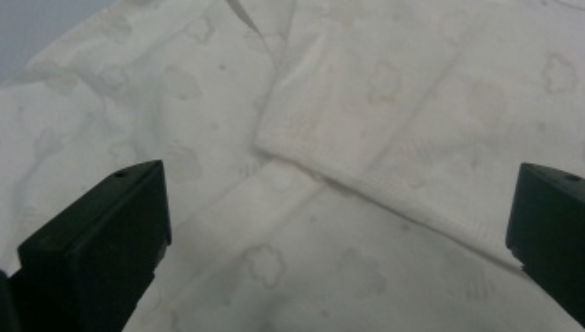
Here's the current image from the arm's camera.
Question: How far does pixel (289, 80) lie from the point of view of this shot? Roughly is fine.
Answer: Approximately 0.15 meters.

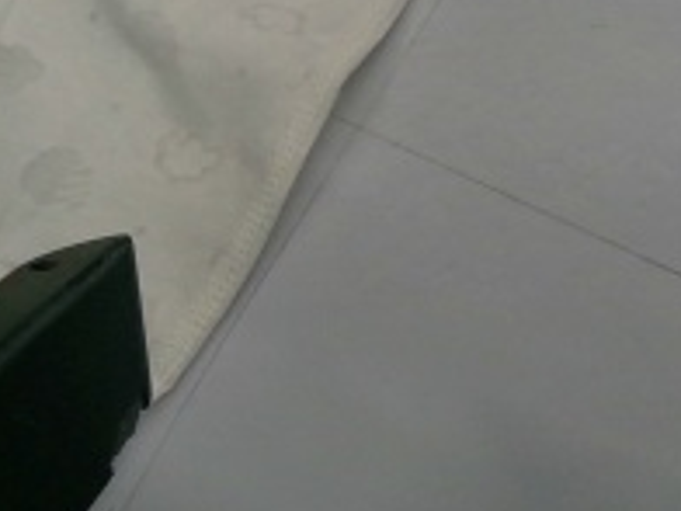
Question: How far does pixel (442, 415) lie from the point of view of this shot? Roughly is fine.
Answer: Approximately 0.16 meters.

